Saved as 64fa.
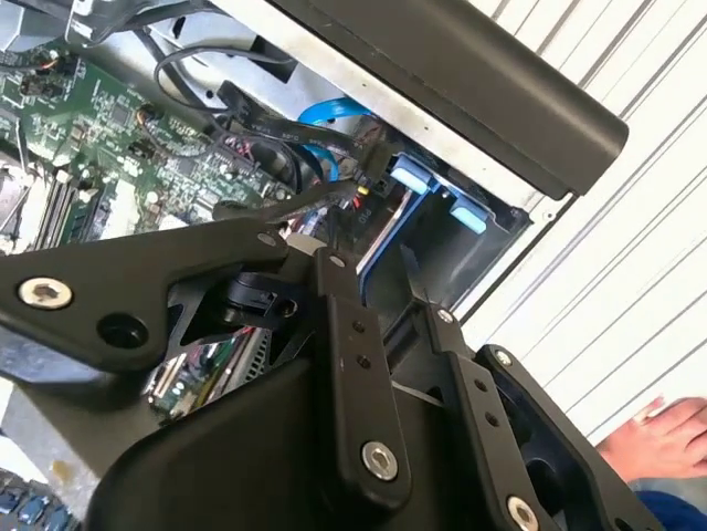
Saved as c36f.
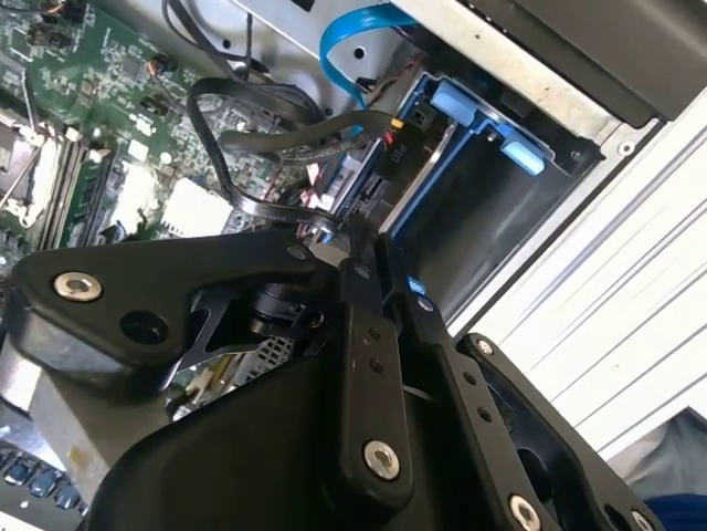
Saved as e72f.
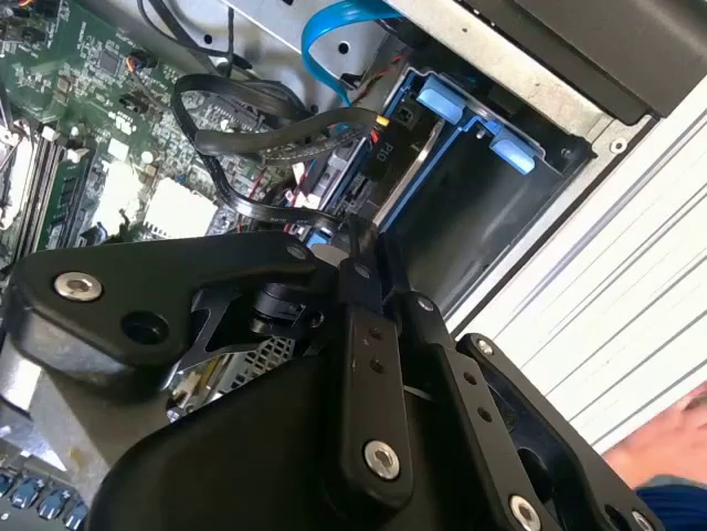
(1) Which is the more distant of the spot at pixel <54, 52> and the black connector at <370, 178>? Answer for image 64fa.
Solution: The spot at pixel <54, 52>.
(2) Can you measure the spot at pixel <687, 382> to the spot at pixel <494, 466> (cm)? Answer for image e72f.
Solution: Around 40.4 centimetres.
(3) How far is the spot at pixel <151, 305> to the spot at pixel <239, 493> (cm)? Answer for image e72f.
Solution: Around 3.5 centimetres.
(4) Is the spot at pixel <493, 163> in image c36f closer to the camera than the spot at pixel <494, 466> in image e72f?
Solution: No.
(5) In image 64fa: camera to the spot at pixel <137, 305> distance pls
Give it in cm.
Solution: Around 7.3 centimetres.
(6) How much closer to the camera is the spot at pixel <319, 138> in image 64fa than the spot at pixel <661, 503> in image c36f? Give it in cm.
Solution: 44.5 centimetres.
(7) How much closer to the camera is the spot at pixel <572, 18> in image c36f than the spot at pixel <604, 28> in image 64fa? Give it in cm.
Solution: 15.2 centimetres.
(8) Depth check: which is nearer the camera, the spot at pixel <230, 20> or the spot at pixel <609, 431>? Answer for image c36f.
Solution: The spot at pixel <230, 20>.
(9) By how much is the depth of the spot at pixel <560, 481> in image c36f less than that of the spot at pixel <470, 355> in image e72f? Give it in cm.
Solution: 2.8 centimetres.
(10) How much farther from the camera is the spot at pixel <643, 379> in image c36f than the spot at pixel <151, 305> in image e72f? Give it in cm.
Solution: 29.6 centimetres.
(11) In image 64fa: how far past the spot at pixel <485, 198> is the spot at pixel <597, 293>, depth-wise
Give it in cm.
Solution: Around 17.6 centimetres.
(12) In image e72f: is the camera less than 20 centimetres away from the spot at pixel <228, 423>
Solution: Yes.
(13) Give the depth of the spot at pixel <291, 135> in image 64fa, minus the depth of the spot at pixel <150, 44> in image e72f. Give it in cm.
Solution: -13.9 centimetres.
